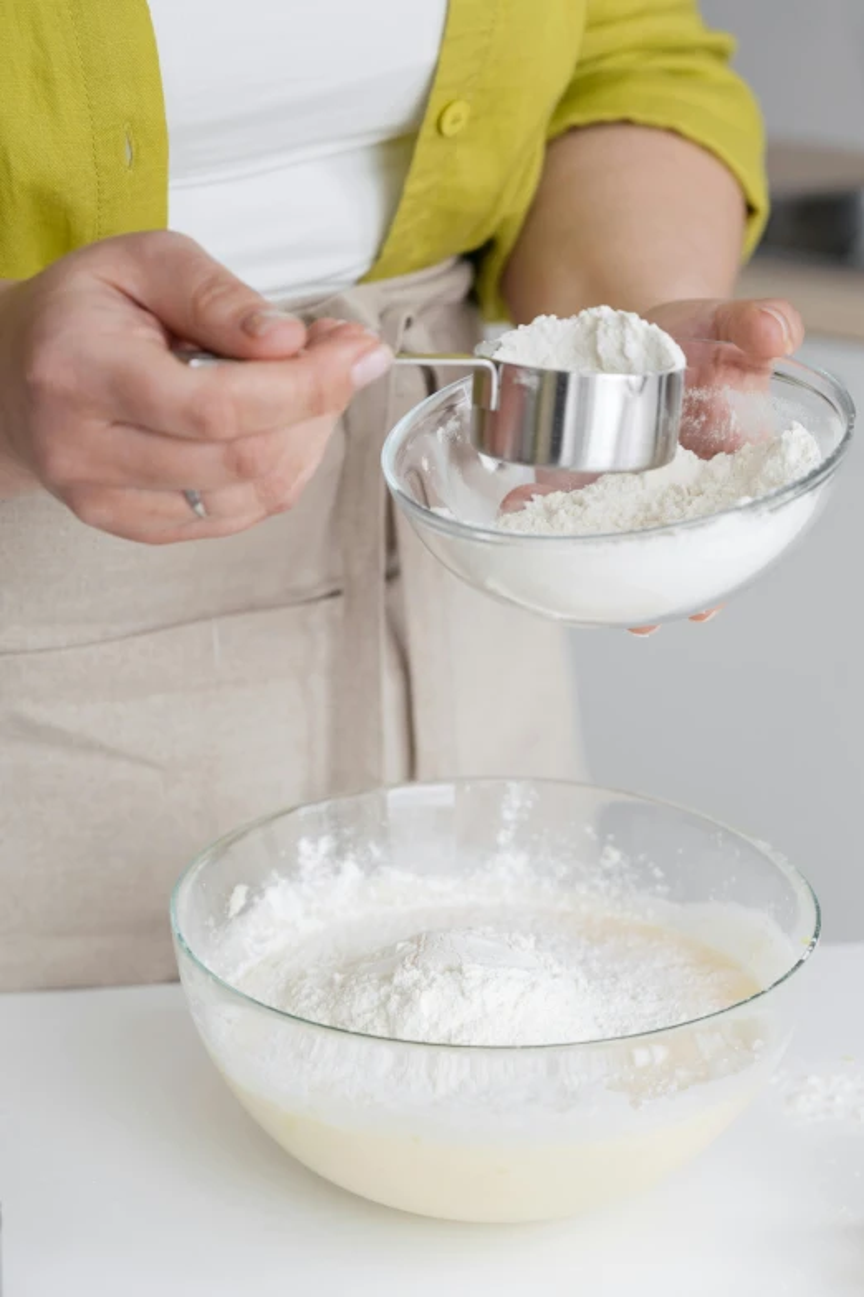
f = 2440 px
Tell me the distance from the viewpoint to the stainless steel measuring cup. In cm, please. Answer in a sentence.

Relative to the camera, the stainless steel measuring cup sits at a depth of 82.5 cm.

